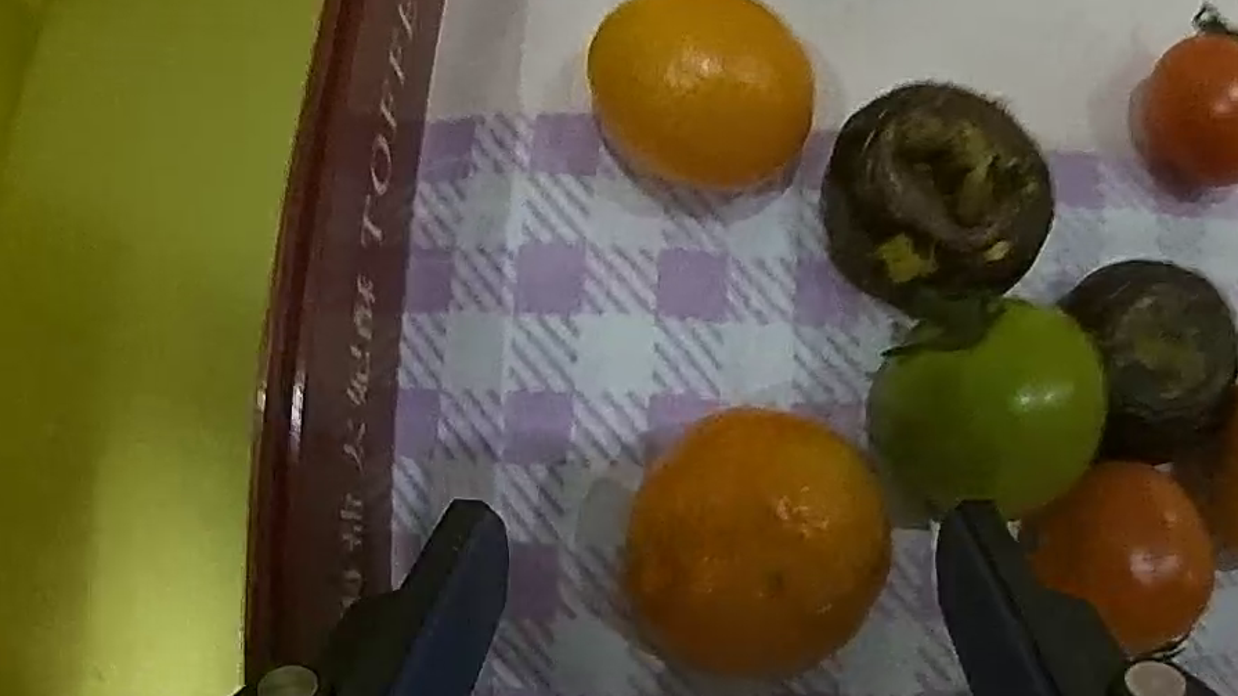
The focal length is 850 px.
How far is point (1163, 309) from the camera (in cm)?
13.7
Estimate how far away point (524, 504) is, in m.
0.143
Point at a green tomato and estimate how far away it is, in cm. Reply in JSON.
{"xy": [989, 406], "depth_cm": 12.1}
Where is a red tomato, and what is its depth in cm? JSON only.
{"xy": [1211, 112], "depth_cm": 14.7}
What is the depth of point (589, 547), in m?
0.141
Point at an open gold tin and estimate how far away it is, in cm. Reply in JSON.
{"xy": [42, 188], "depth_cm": 15.1}
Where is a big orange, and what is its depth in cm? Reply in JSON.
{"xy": [757, 541], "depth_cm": 11.4}
